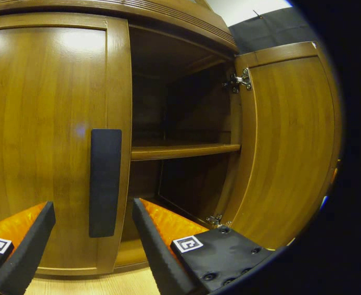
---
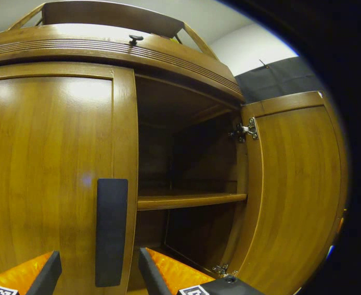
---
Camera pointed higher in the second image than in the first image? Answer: yes
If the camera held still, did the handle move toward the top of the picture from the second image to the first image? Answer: yes
